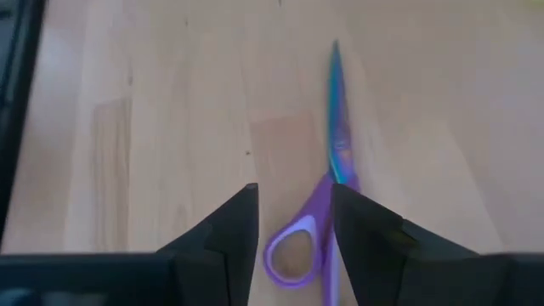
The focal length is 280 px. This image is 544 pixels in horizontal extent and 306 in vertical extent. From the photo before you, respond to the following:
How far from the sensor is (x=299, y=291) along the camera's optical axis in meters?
0.166

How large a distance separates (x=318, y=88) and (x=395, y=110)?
0.059 metres

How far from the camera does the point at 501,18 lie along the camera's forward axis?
22.0 centimetres

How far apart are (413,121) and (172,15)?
22.7 cm

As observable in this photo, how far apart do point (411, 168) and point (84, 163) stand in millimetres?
239

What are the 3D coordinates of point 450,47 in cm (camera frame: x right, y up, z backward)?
(14.1, 8.2, -21.5)

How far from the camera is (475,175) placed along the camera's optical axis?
0.180 meters

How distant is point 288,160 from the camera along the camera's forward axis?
195mm

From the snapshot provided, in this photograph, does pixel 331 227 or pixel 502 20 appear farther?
pixel 502 20

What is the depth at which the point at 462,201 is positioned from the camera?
17.5 centimetres

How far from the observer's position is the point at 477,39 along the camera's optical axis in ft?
0.707

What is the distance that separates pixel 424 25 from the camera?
0.736 ft

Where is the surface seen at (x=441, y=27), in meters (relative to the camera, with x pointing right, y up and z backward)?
(0.139, 0.101, -0.222)

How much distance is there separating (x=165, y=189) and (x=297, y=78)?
130mm

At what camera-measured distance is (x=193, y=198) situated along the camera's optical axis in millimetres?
192

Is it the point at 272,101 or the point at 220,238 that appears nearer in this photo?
the point at 220,238

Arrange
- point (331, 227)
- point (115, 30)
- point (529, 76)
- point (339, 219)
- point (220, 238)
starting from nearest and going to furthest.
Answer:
point (220, 238) < point (339, 219) < point (331, 227) < point (529, 76) < point (115, 30)
